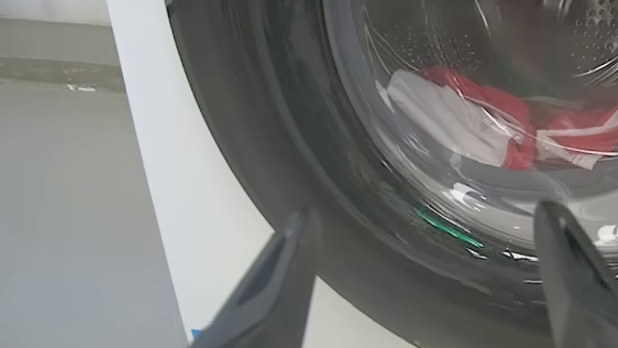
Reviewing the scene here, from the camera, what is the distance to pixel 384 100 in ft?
1.238

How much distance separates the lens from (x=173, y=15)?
32.0 centimetres

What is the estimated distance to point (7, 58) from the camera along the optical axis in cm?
125.0

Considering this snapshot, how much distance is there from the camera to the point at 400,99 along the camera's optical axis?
38.2cm

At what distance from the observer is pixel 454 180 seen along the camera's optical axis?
0.380 m

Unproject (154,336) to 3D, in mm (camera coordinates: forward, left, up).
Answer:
(671, 167, -179)

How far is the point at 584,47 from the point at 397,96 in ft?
0.452

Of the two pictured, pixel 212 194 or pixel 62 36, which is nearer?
pixel 212 194

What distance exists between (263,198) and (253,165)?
0.078 ft

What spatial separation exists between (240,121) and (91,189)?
0.647 m

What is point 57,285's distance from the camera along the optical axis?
0.756 meters

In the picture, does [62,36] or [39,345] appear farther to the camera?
[62,36]

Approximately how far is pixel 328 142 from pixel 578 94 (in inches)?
7.23

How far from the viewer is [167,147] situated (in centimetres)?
40.6

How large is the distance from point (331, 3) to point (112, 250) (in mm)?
574

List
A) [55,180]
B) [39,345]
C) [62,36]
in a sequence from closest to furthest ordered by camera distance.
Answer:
[39,345], [55,180], [62,36]

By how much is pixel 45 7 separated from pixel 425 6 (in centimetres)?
119.6

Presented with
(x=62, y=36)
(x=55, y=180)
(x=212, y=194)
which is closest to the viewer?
(x=212, y=194)

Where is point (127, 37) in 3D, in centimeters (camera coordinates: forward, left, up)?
(36.3, 11.2, 8.6)

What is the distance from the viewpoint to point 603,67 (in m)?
0.344

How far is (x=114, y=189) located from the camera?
3.024ft

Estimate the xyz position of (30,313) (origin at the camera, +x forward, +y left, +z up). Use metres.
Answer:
(0.723, 0.317, -0.159)
